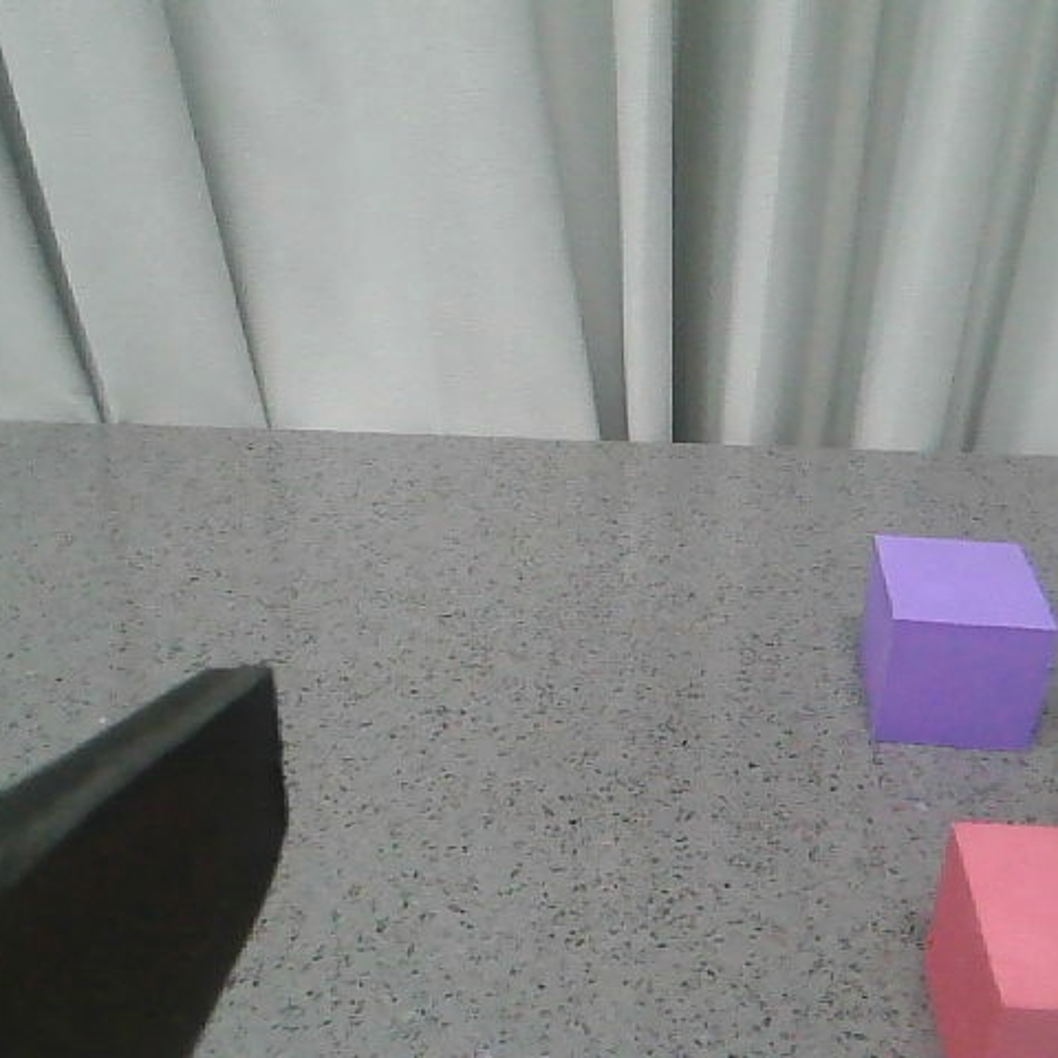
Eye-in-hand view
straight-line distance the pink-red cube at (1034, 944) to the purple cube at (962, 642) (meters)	0.14
